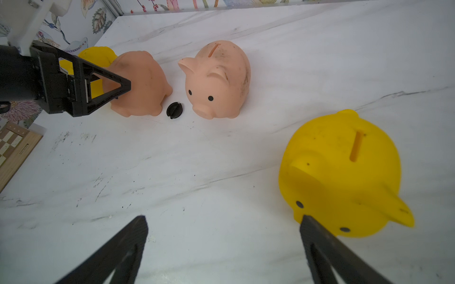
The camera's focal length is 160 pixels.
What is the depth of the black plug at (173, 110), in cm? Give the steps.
Real size ≈ 3.6 cm
Edges: (168, 116), (181, 103)
Apparent size = √((181 − 168)² + (116 − 103)²) = 18 px
Distance = focal length × real size ÷ apparent size = 160 × 3.6 ÷ 18 = 32.0 cm
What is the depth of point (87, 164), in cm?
33.7
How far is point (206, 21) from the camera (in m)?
0.437
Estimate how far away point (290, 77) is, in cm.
29.8
